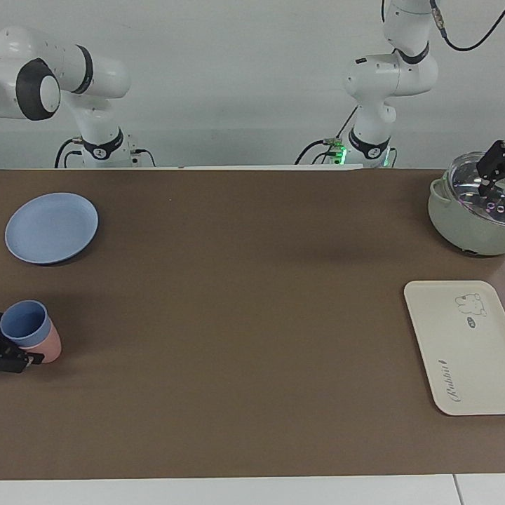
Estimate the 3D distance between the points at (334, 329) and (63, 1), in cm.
137.6
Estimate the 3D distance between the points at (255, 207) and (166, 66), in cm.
81.2
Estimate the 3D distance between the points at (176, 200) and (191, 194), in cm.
4.5
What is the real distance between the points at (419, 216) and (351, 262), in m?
0.25
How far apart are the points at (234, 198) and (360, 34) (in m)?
0.88
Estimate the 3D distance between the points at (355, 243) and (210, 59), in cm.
96.9
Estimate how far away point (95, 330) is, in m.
0.95
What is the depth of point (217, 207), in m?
1.17
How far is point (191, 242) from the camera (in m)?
1.10
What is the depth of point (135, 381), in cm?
88.4
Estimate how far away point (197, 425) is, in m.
0.84
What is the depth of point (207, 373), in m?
0.90
